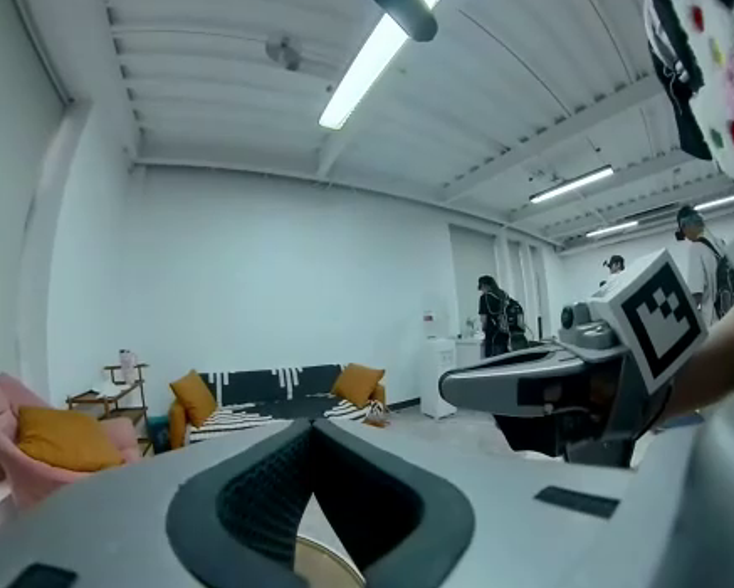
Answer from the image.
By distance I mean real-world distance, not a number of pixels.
Straight-line distance, the spot at (506, 204) to the spot at (121, 333): 5.42 m.
The spot at (249, 74) sits 1.38 m from the camera.
The estimated depth of the spot at (506, 204) from the camera is 4.04 m.
The spot at (121, 333) has a depth from the camera of 1.52 m.
Along the camera's viewing axis, the spot at (331, 393) is 2.32 m out.
Between the spot at (249, 74) and the spot at (331, 393), the distance is 2.80 m.
